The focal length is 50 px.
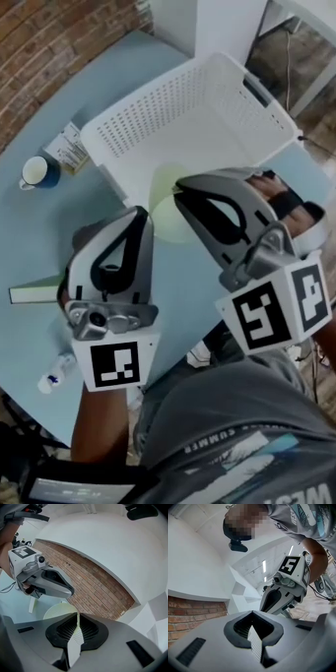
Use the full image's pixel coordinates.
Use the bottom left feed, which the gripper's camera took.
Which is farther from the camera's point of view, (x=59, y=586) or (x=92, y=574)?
(x=92, y=574)

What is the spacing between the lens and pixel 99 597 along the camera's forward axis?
62.2 cm

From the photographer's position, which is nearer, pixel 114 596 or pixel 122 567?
pixel 122 567

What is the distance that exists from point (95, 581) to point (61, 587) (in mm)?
585

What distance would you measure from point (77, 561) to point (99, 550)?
358 mm

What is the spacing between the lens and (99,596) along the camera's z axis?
2.042 feet

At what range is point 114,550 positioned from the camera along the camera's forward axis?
452 mm

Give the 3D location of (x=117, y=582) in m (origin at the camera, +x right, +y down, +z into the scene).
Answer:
(0.409, -0.075, 0.567)

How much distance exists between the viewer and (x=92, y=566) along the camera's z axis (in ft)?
2.15

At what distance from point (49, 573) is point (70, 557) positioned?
32.06 inches

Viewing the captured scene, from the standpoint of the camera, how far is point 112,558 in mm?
464

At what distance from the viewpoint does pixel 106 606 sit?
1.945 feet

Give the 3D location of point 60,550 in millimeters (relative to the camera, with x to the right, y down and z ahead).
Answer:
(-474, -797, 838)

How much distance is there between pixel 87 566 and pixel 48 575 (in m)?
0.63

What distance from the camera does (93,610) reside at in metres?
0.63

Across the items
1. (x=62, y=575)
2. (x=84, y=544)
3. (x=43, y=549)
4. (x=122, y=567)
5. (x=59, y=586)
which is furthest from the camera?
(x=43, y=549)

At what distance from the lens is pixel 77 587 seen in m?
0.71
